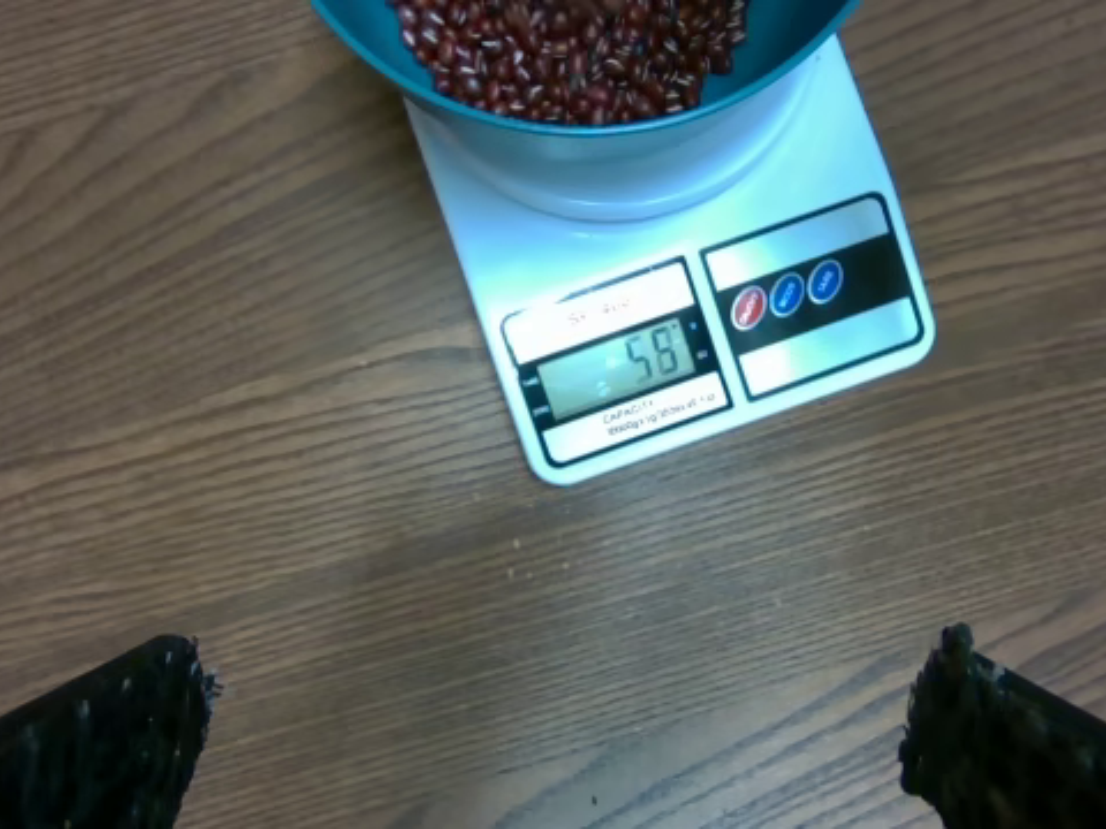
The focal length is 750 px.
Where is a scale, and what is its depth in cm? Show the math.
Pixel: (800, 196)
Edge pixels: (473, 300), (884, 163)
Apparent span = √((884 − 473)² + (300 − 163)²) = 433 px
True span ≈ 15.1 cm
Depth = focal length × true span / apparent span = 750 × 15.1 / 433 = 26.2 cm
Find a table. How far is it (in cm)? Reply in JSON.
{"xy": [132, 346], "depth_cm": 27.7}
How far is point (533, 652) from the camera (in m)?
0.272
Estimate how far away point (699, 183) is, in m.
0.246
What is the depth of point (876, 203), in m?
0.260
